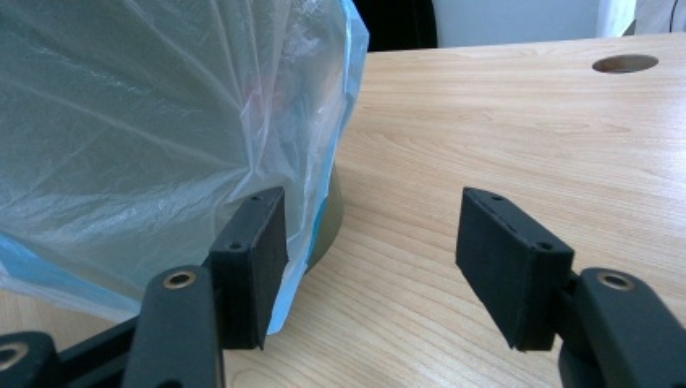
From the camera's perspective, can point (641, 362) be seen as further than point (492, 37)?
No

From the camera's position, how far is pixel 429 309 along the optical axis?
175 millimetres

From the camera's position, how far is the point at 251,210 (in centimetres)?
9.3

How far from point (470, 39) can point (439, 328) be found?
1.910 meters

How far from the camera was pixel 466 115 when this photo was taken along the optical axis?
0.334 meters

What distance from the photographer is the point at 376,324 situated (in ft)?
0.577

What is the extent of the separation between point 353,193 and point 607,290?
0.717 feet

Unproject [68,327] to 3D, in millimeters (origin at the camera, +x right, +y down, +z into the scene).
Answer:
(-185, 90, 236)

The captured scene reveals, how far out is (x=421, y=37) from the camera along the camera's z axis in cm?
178.4

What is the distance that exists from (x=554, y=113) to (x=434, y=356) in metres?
0.240

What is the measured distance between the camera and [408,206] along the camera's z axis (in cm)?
24.6

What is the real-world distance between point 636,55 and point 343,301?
0.380 meters

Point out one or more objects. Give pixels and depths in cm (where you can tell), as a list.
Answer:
- olive bin [327, 219]
- wooden table [518, 138]: 27.8 cm

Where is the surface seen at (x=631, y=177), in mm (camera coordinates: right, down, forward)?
(176, -11, 211)

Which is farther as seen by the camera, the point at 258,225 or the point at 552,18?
the point at 552,18

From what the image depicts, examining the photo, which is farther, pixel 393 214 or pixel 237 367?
pixel 393 214

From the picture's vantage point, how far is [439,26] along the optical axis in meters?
1.829

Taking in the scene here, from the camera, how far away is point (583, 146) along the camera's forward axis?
248mm
